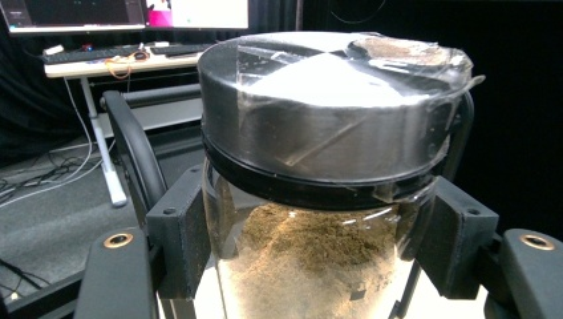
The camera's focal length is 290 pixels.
1. Need depth of the lid at (x=325, y=108) from the camera. Use inches.
2.0 inches
2. Need depth of the jar at (x=319, y=219) from the camera. Use inches.
2.4 inches
3. Need depth of pixel (x=129, y=65) from the camera. Use inches.
52.2 inches
